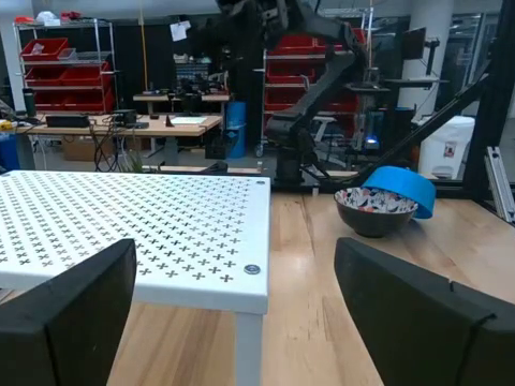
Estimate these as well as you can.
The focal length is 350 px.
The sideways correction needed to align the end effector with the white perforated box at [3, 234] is 0.163 meters left.
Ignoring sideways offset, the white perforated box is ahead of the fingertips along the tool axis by 0.135 meters.
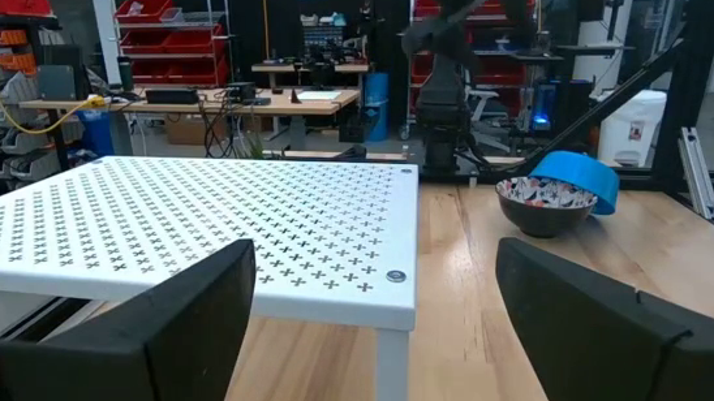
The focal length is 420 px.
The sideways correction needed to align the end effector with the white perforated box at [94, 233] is 0.163 meters left.
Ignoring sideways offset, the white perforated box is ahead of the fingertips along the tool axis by 0.135 meters.
